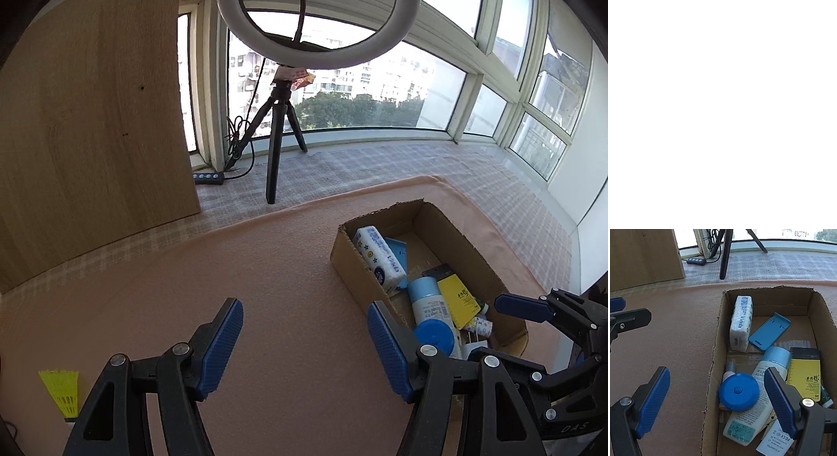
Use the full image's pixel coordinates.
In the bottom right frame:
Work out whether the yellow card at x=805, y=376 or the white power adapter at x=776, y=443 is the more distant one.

yellow card

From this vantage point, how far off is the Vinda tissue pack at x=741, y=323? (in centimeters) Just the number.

22.6

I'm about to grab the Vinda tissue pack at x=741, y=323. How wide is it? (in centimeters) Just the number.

2.9

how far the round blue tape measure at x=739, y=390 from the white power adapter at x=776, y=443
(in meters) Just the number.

0.083

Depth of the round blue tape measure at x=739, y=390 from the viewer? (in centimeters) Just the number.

18.4

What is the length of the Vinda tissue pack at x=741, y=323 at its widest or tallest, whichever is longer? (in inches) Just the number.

3.5

